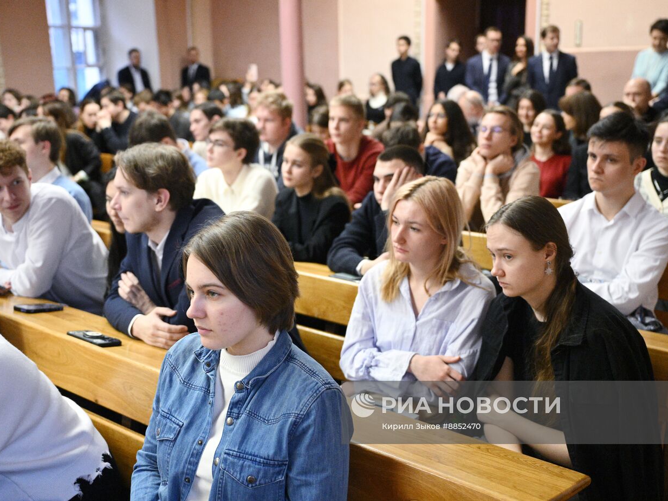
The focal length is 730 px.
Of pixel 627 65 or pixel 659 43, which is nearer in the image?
pixel 659 43

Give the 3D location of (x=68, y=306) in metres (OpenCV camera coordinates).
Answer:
(-1.09, 0.23, 3.03)

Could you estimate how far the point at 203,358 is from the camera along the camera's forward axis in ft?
5.55

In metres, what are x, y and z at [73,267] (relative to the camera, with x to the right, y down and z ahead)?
(-1.15, 0.08, 3.26)

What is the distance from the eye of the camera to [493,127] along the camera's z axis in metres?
4.05

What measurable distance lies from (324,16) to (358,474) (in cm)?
1193

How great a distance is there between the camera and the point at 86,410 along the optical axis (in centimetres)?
260

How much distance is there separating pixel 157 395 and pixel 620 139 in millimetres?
2047

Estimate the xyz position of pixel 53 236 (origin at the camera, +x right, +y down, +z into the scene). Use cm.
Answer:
(-119, -6, 313)

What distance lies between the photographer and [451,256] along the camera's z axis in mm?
2330

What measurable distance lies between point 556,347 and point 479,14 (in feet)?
36.5

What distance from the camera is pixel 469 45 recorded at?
39.6 ft

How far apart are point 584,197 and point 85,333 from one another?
6.56 feet

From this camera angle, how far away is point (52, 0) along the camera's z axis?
43.7 ft

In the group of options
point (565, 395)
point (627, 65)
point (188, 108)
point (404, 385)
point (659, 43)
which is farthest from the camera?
point (188, 108)

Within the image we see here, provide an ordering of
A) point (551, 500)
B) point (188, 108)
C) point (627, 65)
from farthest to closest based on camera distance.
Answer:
point (188, 108) → point (627, 65) → point (551, 500)

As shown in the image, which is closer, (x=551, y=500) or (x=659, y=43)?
(x=551, y=500)

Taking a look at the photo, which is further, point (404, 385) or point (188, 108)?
point (188, 108)

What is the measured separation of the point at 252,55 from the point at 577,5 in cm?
668

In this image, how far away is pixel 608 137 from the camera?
9.44ft

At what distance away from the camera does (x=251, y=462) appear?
1.54 metres

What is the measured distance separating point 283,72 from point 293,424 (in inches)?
262

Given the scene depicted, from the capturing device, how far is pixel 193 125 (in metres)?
5.87
